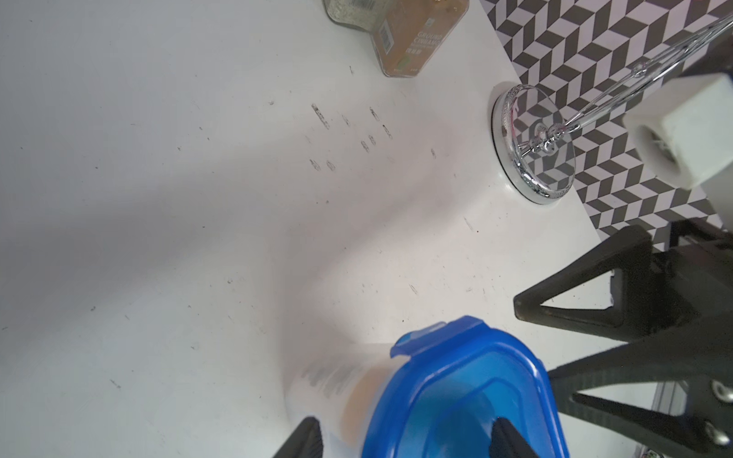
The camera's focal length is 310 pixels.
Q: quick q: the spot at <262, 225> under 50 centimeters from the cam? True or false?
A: True.
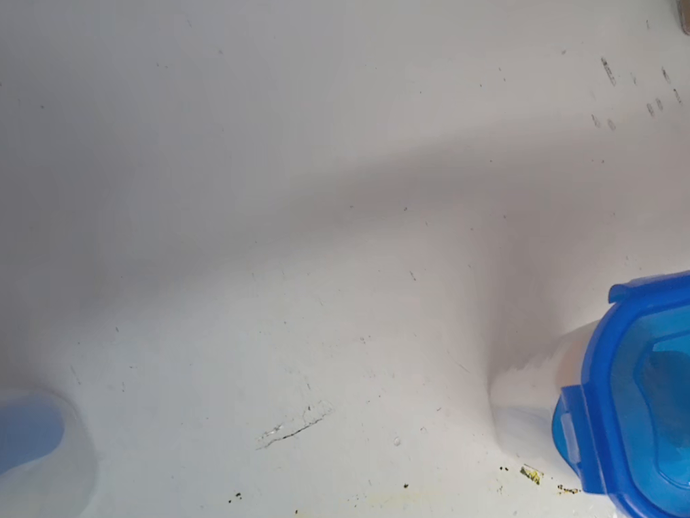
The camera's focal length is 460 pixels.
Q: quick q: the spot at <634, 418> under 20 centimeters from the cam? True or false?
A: True.
